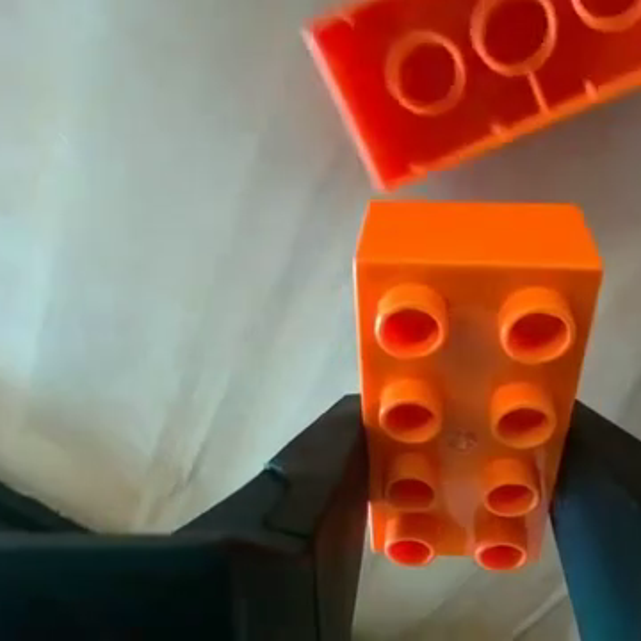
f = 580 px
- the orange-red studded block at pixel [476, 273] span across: 0.03m.
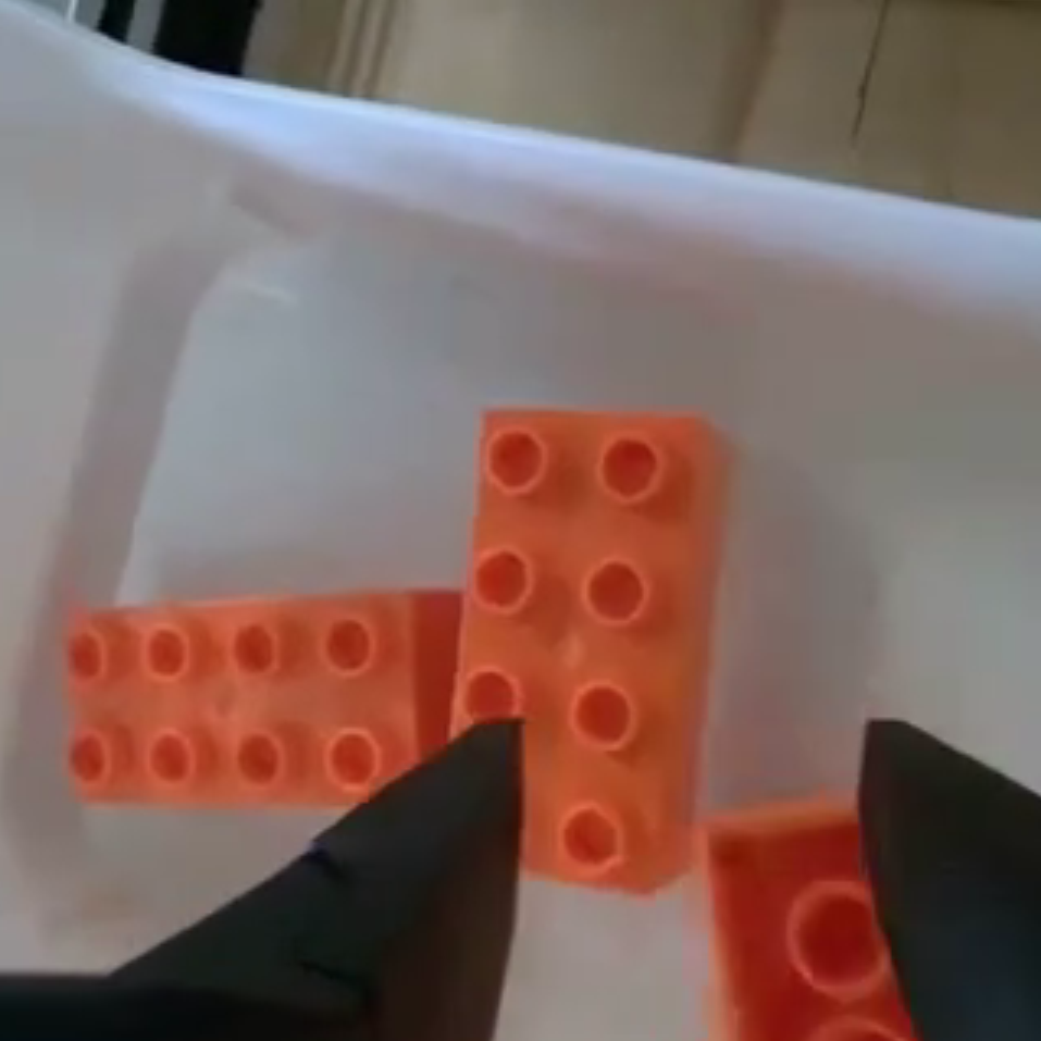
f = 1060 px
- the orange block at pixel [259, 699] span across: 0.03m.
